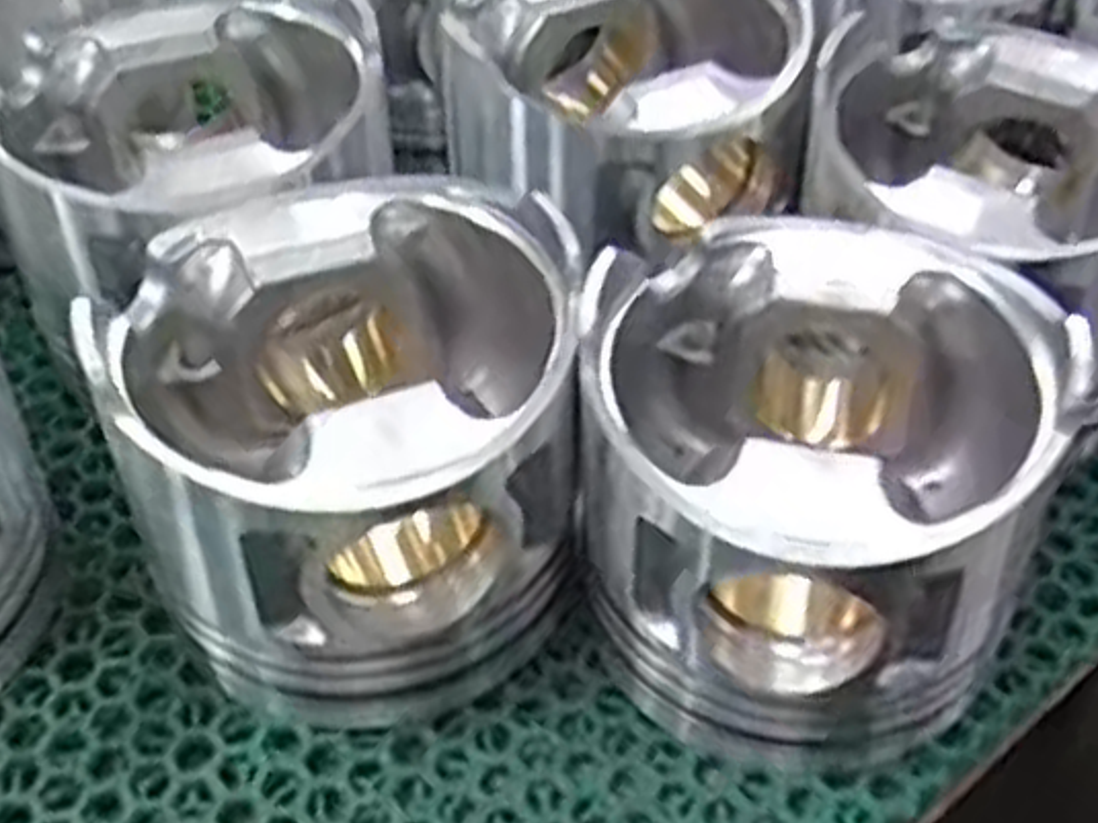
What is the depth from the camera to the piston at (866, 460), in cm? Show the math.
Edge pixels: (835, 220), (835, 765)
Real size across the line of sight ≈ 13.6 cm
Apparent size = 765 − 220 = 545 px
Focal length ≈ 1410 px
Distance = focal length × real size ÷ apparent size = 1410 × 13.6 ÷ 545 = 35.2 cm
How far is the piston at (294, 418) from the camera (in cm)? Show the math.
Edge pixels: (338, 182), (338, 728)
Real size across the line of sight ≈ 13.8 cm
Apparent size = 728 − 182 = 546 px
Distance = focal length × real size ÷ apparent size = 1410 × 13.8 ÷ 546 = 35.6 cm
